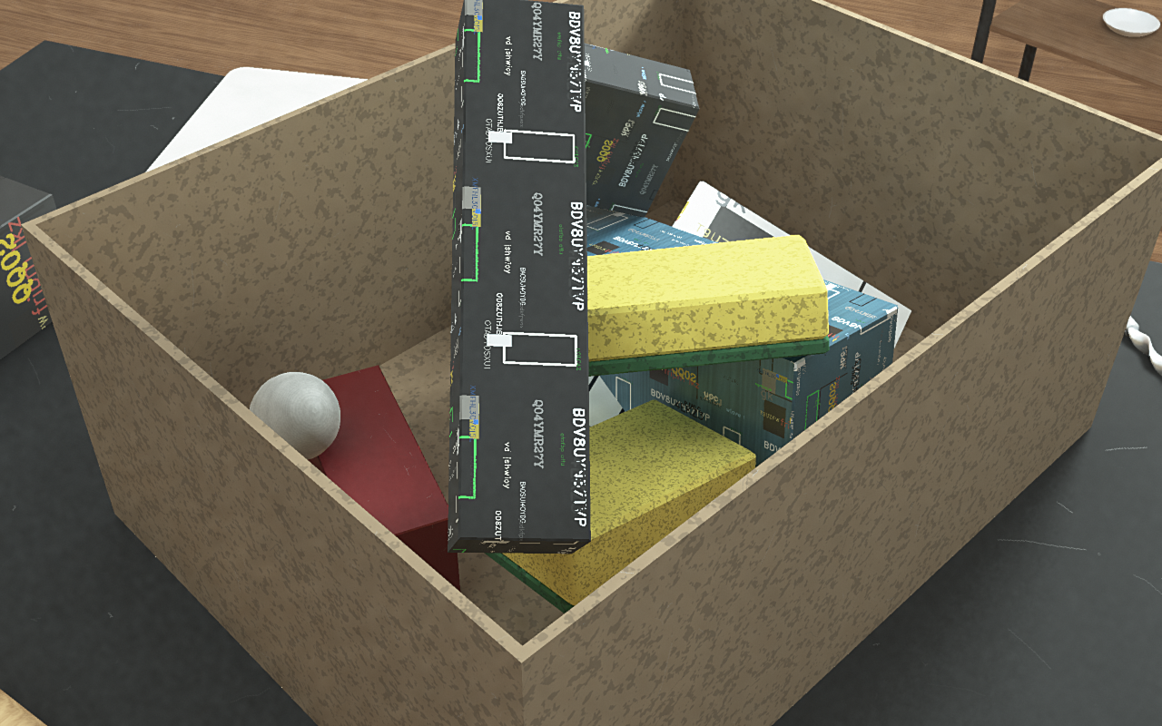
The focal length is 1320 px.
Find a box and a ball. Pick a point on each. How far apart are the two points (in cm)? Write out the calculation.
Box: at (519, 282), depth ≈ 46.9 cm
Ball: at (299, 411), depth ≈ 56.6 cm
Gap across the image ≈ 11.1 cm
Depth gap = 56.6 − 46.9 = 9.7 cm
Total distance = √(gap across the image² + depth gap²) = √(11.1² + 9.7²) = 14.7 cm
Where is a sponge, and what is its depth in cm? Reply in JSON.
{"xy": [704, 306], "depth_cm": 50.6}
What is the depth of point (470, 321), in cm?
46.2
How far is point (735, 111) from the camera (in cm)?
77.3
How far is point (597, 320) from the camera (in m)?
0.509
